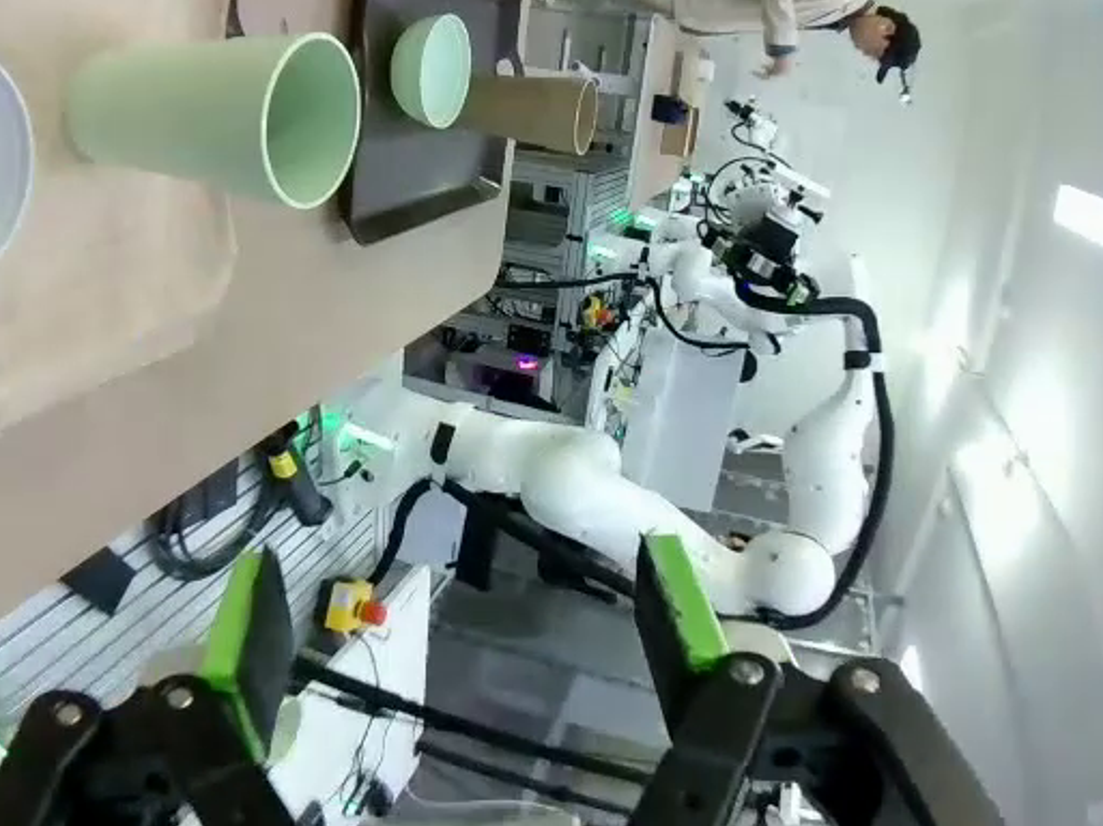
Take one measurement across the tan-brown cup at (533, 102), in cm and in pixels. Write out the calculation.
True size ~ 7.8 cm
Edges: (523, 142), (540, 75)
Size in pixels = sqrt((540 - 523)**2 + (142 - 75)**2) = 69 px
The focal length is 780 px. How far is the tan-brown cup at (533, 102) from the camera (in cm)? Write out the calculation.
Distance from the camera = focal length * true size / size in pixels = 780 * 7.8 / 69 = 88.2 cm
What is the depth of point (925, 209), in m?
4.691
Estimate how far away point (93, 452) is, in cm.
47.2
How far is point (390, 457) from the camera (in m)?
1.081
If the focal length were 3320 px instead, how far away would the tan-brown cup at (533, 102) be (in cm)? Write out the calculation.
Distance from the camera = focal length * true size / size in pixels = 3320 * 7.8 / 69 = 375.3 cm
